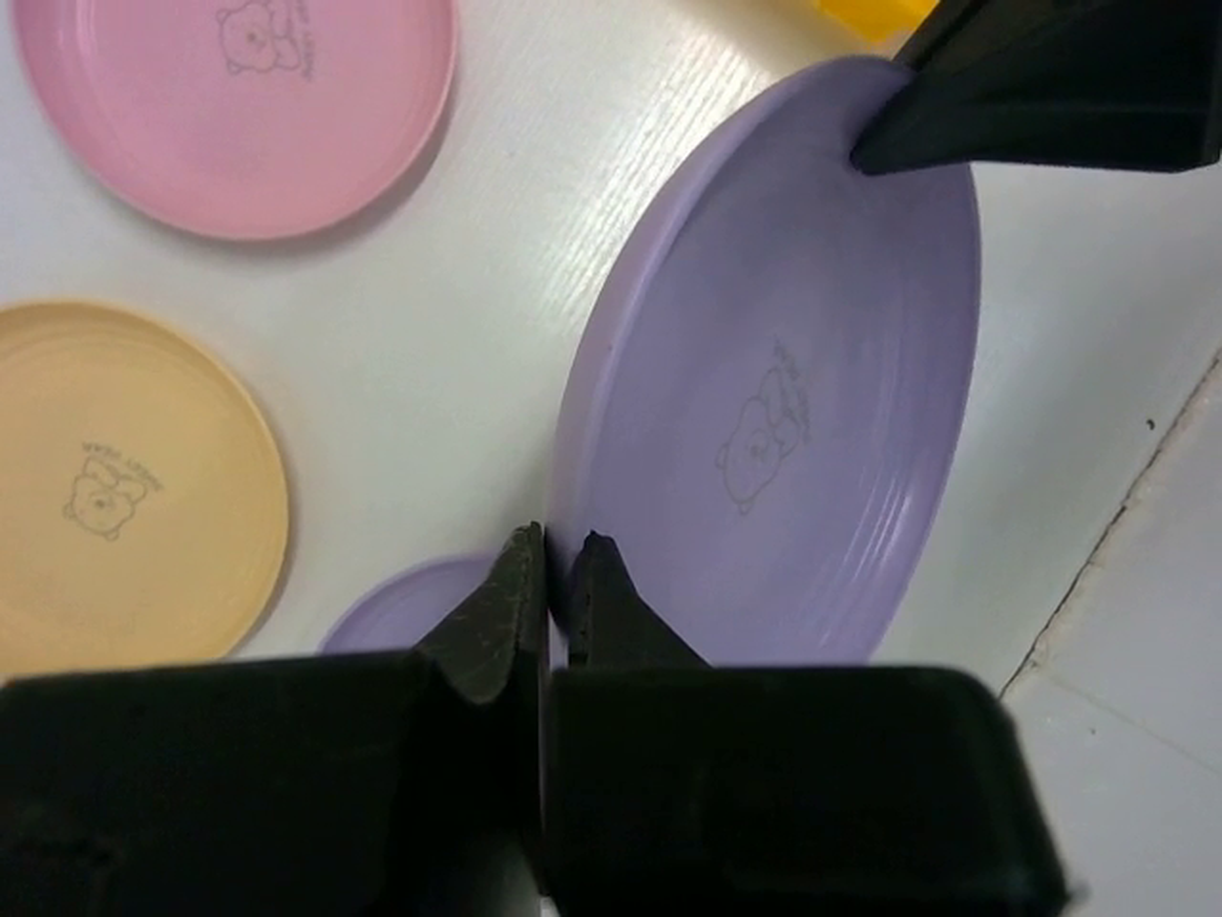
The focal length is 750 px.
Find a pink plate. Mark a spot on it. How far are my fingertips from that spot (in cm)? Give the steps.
Where the fingertips would meet: pixel (584, 553), depth ≈ 14.9 cm
Pink plate: pixel (239, 119), depth ≈ 36.1 cm
Forward = object depth - fingertip depth = 36.1 - 14.9 = 21.2 cm
Right of the fingertips ≈ -17.8 cm
Down from the fingertips ≈ -18.4 cm
Straight-line distance = √(forward² + right² + down²) = √(21.2² + (-17.8)² + (-18.4)²) = 33.2 cm
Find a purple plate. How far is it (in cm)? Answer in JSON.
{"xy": [766, 396], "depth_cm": 21.1}
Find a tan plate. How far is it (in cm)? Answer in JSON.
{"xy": [142, 469], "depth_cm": 37.8}
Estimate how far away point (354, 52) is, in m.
0.361
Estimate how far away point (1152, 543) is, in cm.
41.0
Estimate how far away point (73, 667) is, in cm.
37.9
